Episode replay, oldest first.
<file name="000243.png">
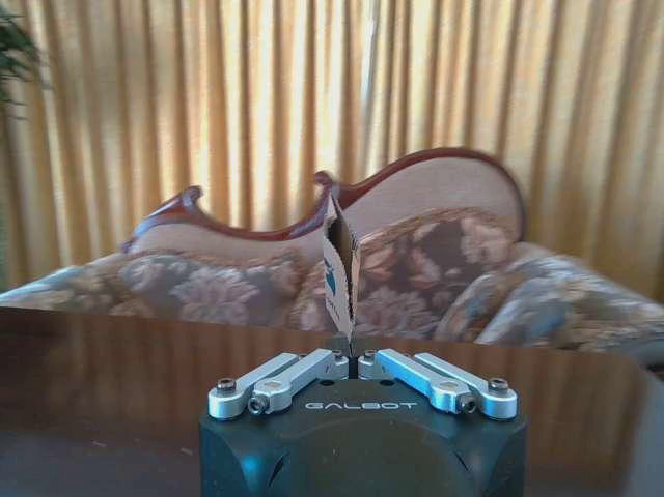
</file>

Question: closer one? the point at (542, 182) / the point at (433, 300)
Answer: The point at (433, 300).

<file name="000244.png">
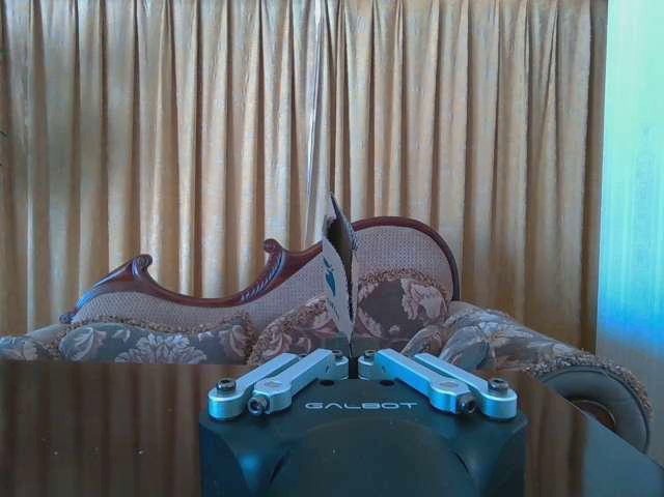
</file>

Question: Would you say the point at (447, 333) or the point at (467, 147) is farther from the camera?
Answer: The point at (467, 147) sits farther back.

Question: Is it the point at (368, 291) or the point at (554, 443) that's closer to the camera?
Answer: The point at (554, 443) is nearer the lens.

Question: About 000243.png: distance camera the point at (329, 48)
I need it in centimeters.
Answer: Depth: 201 cm.

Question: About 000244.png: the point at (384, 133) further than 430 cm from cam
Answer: No

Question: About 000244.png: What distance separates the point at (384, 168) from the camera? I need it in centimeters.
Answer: Roughly 228 cm from the viewpoint.

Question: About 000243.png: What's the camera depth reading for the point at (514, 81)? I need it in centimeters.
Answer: About 199 cm from the camera.

